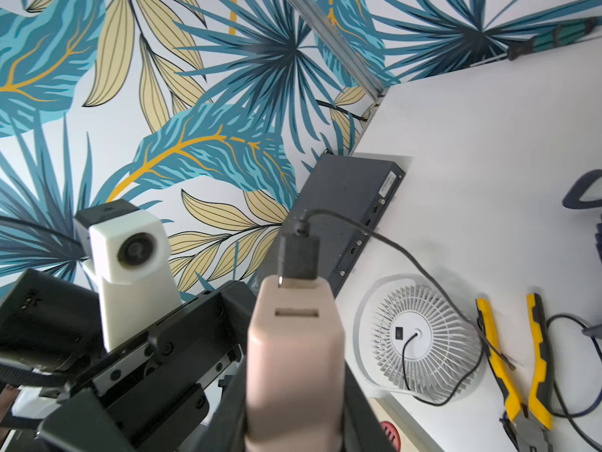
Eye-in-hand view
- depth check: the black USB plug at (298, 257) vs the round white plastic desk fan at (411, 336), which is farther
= round white plastic desk fan
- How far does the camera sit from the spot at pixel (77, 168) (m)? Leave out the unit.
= 0.513
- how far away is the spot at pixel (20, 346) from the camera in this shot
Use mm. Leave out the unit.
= 160
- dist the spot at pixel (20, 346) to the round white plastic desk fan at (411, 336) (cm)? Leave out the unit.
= 37.4
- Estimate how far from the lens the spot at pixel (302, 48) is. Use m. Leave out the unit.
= 0.665
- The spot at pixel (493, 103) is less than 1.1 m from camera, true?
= Yes
